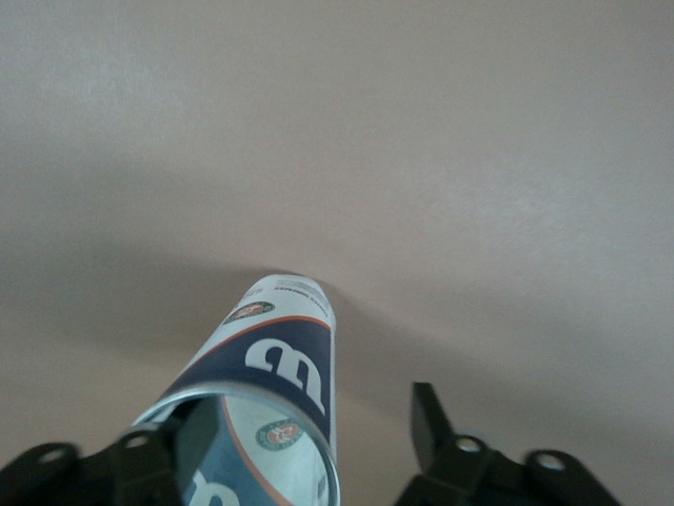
Centering the tool tip on the can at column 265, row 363 calls for a sideways translation of 1.5 cm left.
